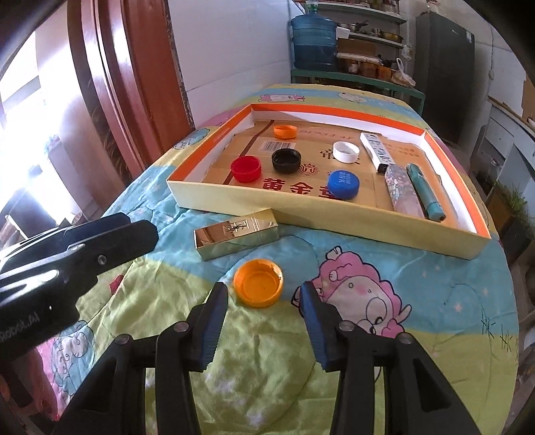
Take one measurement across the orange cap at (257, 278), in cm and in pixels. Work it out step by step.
True size ≈ 3.2 cm
Edge pixels: (253, 308), (261, 259)
Size in pixels = √((261 - 253)² + (308 - 259)²) = 50 px
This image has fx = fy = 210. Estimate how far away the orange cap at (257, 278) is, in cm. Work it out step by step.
Depth = focal length × true size / size in pixels = 210 × 3.2 / 50 = 13.4 cm
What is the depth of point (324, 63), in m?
0.84
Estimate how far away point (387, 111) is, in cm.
37.2
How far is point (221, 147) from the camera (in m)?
0.24
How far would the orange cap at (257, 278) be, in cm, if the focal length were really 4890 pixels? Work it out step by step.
Depth = focal length × true size / size in pixels = 4890 × 3.2 / 50 = 313.0 cm
